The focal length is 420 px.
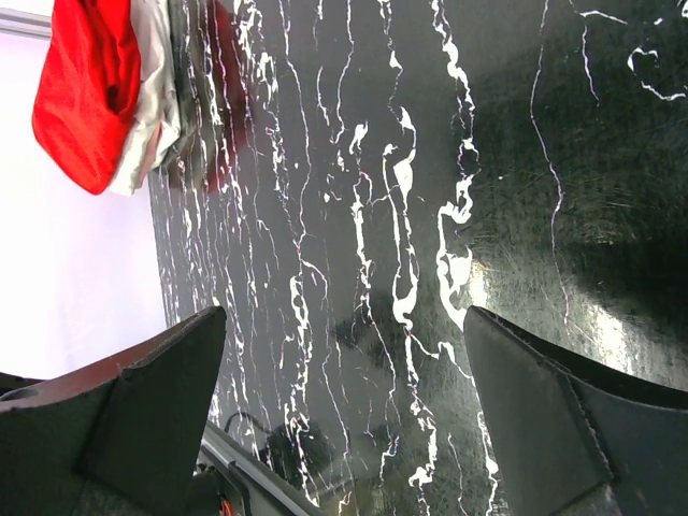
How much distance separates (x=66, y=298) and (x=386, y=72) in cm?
73.9

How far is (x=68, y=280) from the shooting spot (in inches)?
28.98

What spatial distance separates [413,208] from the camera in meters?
0.229

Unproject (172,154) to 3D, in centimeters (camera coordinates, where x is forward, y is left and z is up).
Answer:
(62.3, 26.1, 16.1)

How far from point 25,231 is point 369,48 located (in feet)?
2.399

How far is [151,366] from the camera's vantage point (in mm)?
94

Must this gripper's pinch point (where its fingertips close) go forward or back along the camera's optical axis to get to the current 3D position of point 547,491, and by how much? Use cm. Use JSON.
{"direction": "back", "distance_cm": 6.1}

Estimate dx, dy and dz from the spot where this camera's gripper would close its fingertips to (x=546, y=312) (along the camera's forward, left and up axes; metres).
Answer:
(0.024, -0.084, -0.001)

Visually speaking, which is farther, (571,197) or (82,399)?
(571,197)

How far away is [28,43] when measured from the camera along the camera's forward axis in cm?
72.8

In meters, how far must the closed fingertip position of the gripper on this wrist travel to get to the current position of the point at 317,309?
0.178

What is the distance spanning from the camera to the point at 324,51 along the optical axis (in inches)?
11.10

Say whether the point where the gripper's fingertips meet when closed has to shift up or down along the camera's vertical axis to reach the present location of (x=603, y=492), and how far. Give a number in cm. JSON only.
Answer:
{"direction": "down", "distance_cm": 2.0}

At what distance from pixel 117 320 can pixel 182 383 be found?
2.527ft

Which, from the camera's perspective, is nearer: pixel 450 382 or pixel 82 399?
pixel 82 399

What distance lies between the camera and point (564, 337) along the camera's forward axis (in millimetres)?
168

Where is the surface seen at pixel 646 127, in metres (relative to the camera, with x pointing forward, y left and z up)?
(0.138, -0.099, 0.045)

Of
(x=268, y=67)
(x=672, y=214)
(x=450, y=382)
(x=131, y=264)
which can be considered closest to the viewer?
(x=672, y=214)

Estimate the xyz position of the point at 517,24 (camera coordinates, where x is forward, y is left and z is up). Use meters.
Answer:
(0.170, -0.069, 0.097)

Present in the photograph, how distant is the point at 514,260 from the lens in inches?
7.19

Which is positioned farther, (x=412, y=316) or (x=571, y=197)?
(x=412, y=316)

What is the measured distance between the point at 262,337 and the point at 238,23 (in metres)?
0.299

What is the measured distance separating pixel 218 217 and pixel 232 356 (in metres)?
0.165

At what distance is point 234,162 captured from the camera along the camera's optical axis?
42.9 cm

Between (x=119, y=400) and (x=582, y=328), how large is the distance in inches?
6.20

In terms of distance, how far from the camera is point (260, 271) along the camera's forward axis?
15.92 inches

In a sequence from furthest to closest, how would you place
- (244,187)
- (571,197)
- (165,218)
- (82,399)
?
(165,218), (244,187), (571,197), (82,399)
